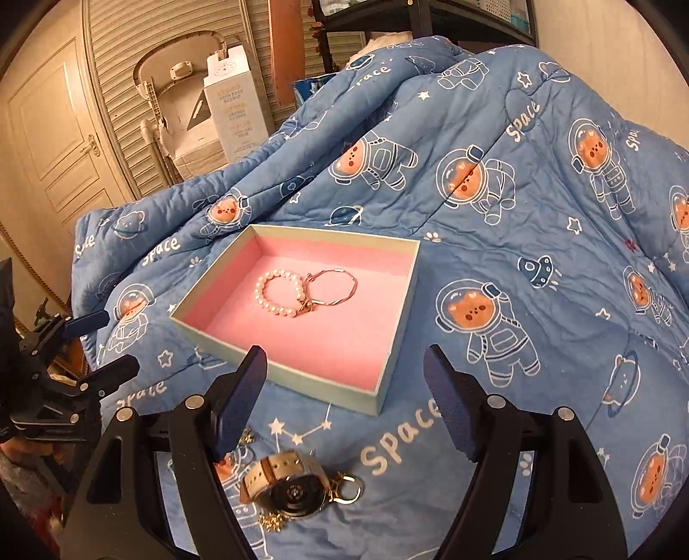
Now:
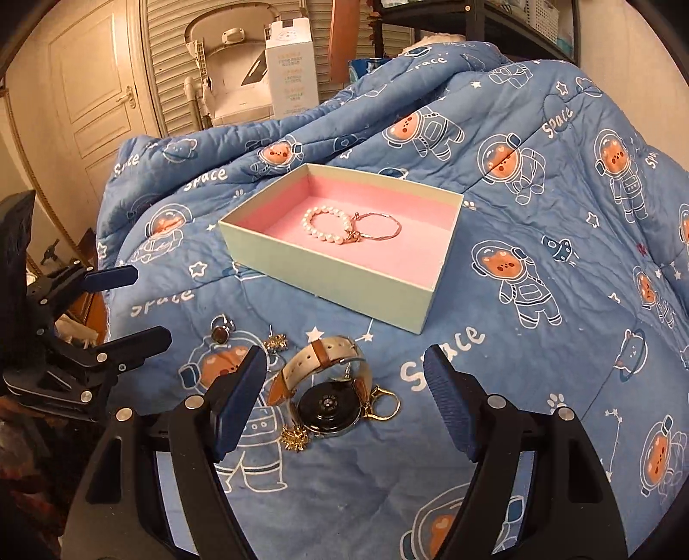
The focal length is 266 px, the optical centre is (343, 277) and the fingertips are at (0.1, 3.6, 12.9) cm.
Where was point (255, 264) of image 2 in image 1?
[213, 354]
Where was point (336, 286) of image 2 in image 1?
[288, 381]
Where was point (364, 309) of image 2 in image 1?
[319, 398]
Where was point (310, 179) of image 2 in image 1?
[258, 241]
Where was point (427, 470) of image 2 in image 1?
[392, 541]
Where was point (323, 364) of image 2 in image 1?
[271, 482]
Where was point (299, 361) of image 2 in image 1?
[254, 475]
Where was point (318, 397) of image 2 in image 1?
[285, 487]
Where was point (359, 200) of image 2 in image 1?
[311, 256]
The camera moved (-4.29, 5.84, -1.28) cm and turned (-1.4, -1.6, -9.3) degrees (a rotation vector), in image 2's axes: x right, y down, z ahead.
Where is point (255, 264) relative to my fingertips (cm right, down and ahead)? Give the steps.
In image 1: (213, 354)
Lens distortion: too large to triangulate
Depth by eye ≈ 23.9 cm
Right of the camera ≈ -8.3 cm
Down from the camera ≈ -1.2 cm
Offset = (right, down, depth) - fingertips = (-8.3, -1.2, 23.9) - (0.1, 3.6, 12.9) = (-8.4, -4.8, 11.0) cm
Between the fingers? no
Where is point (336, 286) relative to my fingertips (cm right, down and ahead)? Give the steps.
In image 1: (288, 381)
Lens distortion: too large to triangulate
Depth by eye ≈ 19.8 cm
Right of the camera = (x - centre x) · depth / focal length = (336 - 343) · 19.8 / 266 = -0.5 cm
Down from the camera = (y - centre y) · depth / focal length = (286 - 277) · 19.8 / 266 = 0.7 cm
Offset = (right, down, depth) - fingertips = (-0.5, 0.7, 19.8) - (0.1, 3.6, 12.9) = (-0.6, -2.9, 6.9) cm
Between the fingers? no
